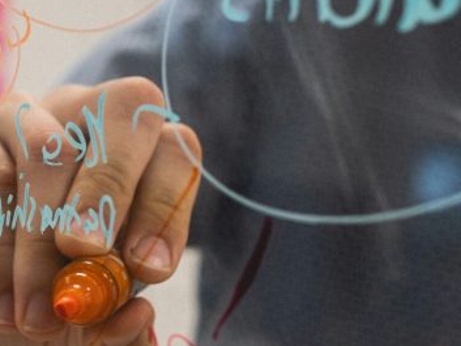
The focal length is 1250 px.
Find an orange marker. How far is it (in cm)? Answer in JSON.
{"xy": [90, 289], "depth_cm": 30.9}
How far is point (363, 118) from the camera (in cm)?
28.7
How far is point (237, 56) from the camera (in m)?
0.305
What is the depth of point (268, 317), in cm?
30.2
